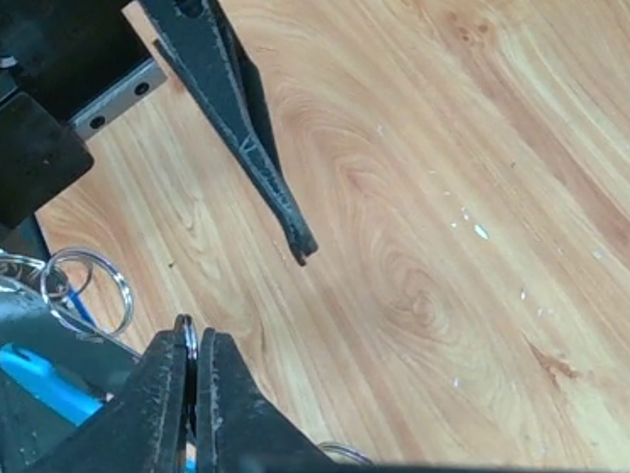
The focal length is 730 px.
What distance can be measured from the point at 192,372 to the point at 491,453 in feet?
0.843

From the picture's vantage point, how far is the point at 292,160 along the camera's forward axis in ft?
1.361

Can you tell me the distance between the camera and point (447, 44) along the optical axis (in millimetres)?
434

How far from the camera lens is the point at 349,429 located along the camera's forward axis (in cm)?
35.3

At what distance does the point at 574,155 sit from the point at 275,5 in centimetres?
19.6

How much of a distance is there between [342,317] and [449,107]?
0.436 ft

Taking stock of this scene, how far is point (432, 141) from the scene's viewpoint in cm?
41.1

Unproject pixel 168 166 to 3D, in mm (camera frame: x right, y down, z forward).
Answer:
(-87, -41, 422)

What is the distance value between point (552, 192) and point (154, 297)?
0.213 metres

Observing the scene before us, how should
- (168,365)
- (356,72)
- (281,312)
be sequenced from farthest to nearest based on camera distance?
(356,72), (281,312), (168,365)

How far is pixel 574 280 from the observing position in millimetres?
373

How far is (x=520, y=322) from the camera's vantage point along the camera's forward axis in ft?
1.204

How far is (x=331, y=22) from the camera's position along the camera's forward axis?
45.0cm

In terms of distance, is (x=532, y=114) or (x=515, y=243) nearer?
(x=515, y=243)

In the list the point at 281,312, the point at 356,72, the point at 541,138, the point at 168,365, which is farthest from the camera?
the point at 356,72

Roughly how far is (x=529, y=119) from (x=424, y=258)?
0.314ft

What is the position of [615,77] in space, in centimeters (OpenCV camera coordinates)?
(15.4, -8.3, 41.5)

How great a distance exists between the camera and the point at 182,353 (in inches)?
5.00

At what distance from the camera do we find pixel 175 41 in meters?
0.193

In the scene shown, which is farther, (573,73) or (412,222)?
(573,73)

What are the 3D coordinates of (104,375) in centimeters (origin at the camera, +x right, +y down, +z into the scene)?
(-6.5, 4.3, 21.6)

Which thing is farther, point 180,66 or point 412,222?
point 412,222

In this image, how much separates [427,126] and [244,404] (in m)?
0.333
